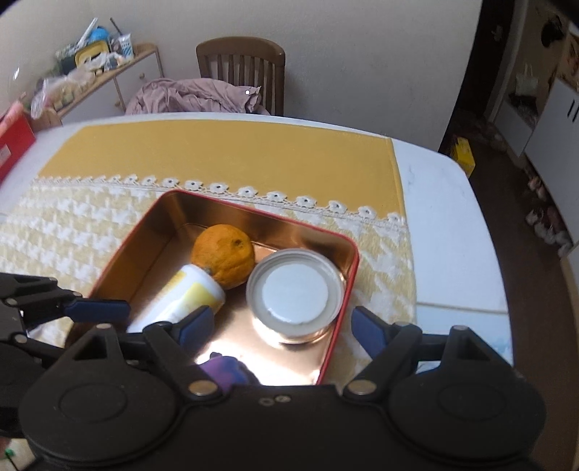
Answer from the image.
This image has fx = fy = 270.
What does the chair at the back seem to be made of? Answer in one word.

Wood

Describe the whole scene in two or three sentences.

A black gripper is in front of a table covered with a yellow and cream cloth. On the table is a brown and red tray or box holding a few items, including a round white-topped object and a lumpy orange-brown one. Behind the table are a chair, some bunched-up fabric and a cluttered cabinet against a pale wall.

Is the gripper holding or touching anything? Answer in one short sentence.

The gripper doesn't appear to be holding anything.

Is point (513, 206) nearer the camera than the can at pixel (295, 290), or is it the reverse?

can at pixel (295, 290)

